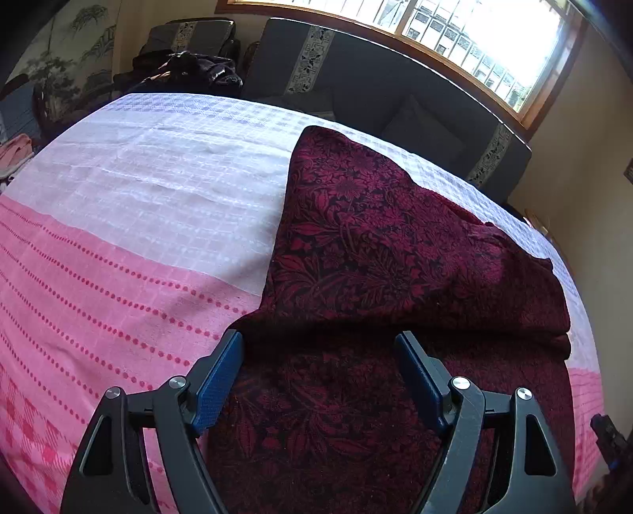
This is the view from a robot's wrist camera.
**Question:** Where in the image can you see a dark sofa?
**Answer:** (376, 91)

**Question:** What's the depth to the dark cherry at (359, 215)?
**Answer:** dark cherry not visible

**Question:** Point to the dark red floral garment.
**Answer:** (376, 245)

**Question:** How far is the spot at (412, 428) located from the bedcover at (119, 277)?
**Answer:** 7.6 in

